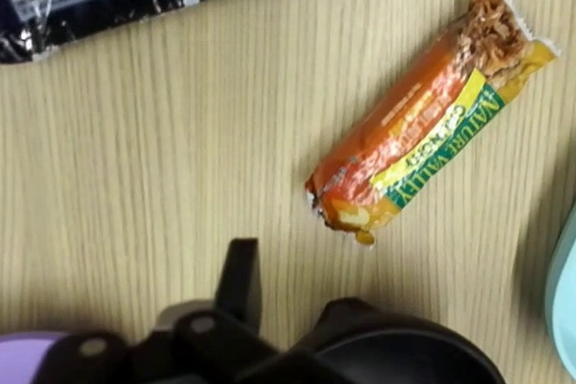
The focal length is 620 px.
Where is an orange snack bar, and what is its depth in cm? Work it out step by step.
Location: (468, 75)
Edges: (324, 220), (521, 20)
Span in pixels = √((521 − 324)² + (220 − 20)²) = 281 px
True span ≈ 12.0 cm
Depth = focal length × true span ÷ span in pixels = 620 × 12.0 ÷ 281 = 26.5 cm
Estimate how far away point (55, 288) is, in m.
0.288
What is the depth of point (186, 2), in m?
0.247
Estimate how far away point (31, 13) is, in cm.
23.8
